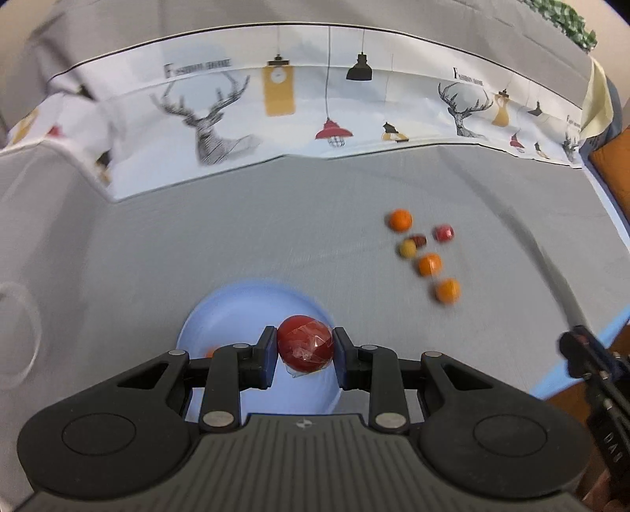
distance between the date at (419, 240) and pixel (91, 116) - 599 mm.
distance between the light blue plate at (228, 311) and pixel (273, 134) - 356 mm.
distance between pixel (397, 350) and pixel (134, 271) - 378 mm.
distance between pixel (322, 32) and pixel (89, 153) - 464 mm.
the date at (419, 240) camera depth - 433 mm.
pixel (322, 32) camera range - 423 mm.
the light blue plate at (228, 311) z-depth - 352 mm.
